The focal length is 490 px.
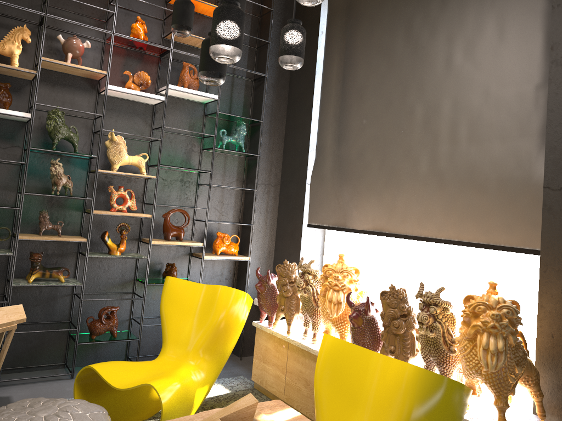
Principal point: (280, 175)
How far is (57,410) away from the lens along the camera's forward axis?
91.6 inches

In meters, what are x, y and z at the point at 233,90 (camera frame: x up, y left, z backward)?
(0.85, 0.47, -4.86)

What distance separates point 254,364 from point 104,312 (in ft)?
4.21

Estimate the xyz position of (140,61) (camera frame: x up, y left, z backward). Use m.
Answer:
(1.02, 1.26, -4.33)

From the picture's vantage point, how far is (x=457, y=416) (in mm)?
1817

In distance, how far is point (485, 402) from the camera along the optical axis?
8.21 ft

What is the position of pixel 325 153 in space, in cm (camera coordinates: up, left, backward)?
(20, -40, -440)

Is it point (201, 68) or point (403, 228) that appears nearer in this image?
point (201, 68)

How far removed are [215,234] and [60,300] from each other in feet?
4.79

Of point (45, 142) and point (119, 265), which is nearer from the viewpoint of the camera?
point (45, 142)

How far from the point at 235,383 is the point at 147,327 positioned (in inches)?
38.4

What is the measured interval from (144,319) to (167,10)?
282 cm

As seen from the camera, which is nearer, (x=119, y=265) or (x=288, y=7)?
(x=119, y=265)

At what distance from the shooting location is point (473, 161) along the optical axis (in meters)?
3.12

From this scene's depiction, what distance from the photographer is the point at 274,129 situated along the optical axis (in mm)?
4908

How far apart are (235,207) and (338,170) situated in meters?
1.20

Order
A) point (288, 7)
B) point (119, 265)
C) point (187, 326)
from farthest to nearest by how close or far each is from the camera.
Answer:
1. point (288, 7)
2. point (119, 265)
3. point (187, 326)

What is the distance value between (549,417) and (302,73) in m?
3.48

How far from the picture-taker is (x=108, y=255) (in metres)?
3.96

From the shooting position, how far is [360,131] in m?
4.02

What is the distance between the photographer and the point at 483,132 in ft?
10.2

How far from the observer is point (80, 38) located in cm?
405

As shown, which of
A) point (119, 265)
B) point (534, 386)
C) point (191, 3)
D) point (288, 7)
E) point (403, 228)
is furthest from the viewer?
point (288, 7)
